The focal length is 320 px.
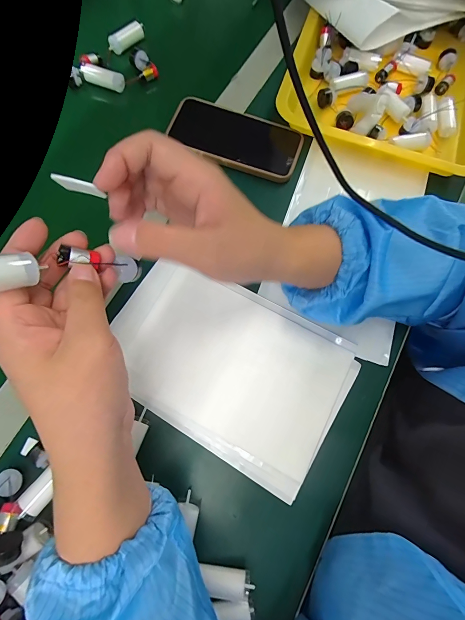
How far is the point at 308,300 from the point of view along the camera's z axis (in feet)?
0.95

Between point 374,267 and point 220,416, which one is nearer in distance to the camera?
point 374,267

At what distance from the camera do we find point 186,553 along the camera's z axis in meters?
0.23

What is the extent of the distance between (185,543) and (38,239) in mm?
236

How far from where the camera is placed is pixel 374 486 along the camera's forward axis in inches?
10.99

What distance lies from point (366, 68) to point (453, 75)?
0.12 m

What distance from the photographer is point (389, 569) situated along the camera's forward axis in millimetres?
200

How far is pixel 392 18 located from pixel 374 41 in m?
0.03

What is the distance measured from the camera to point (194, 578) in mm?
224

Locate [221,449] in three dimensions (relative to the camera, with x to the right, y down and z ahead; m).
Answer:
(-0.010, 0.131, 0.304)

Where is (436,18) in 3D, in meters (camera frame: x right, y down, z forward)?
(0.268, -0.383, 0.427)

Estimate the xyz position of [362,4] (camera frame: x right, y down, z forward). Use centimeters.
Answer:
(16.5, -38.8, 41.2)

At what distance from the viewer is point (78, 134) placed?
45.9cm

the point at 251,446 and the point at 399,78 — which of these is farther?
the point at 399,78

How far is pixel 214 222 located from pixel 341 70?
364 mm

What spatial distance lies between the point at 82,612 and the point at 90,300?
0.17 m

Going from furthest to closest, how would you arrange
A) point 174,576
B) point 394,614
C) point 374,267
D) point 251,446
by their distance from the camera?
1. point 251,446
2. point 374,267
3. point 174,576
4. point 394,614

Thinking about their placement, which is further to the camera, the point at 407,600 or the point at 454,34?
the point at 454,34

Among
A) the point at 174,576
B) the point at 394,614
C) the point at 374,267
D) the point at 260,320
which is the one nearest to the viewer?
the point at 394,614

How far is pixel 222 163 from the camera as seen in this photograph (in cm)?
39.8

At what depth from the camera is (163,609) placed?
193 millimetres

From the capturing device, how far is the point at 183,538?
0.24 metres

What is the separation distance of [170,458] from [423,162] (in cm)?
42.3
